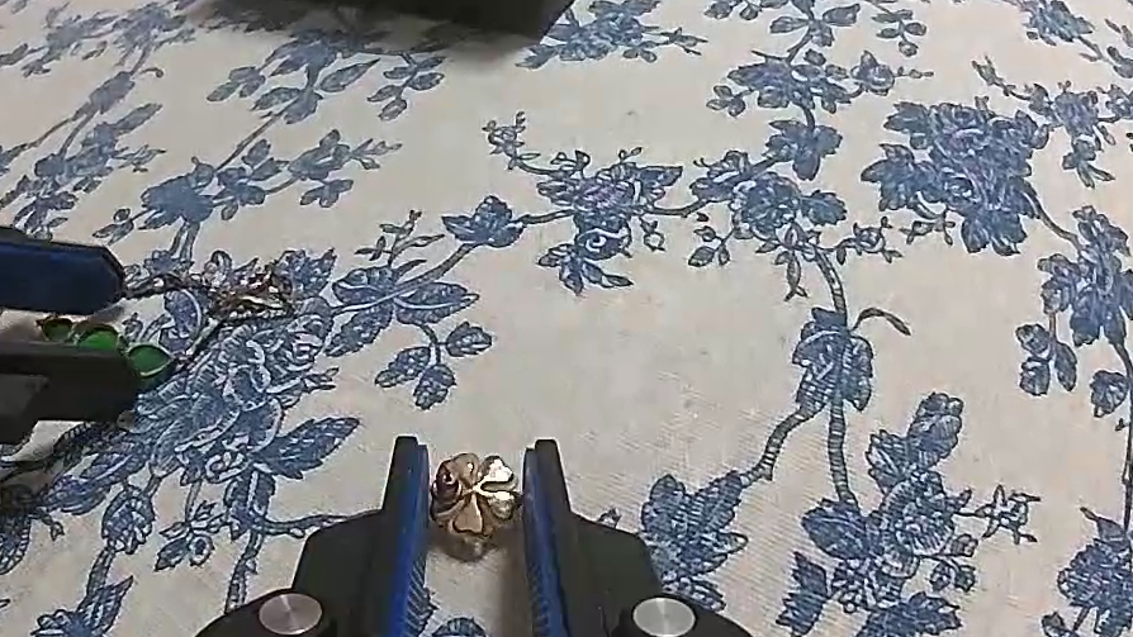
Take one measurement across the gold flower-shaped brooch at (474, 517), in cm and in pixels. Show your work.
Physical span ≈ 1.7 cm
Edges: (474, 455), (474, 555)
Apparent span = 555 - 455 = 100 px
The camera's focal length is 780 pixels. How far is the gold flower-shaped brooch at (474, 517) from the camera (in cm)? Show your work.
Distance from the camera = focal length · physical span / apparent span = 780 · 1.7 / 100 = 13.3 cm
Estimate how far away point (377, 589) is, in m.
0.086
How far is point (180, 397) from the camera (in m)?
0.153
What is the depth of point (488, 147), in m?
0.196
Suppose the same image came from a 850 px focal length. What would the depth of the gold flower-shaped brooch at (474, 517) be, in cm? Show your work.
Distance from the camera = focal length · physical span / apparent span = 850 · 1.7 / 100 = 14.4 cm
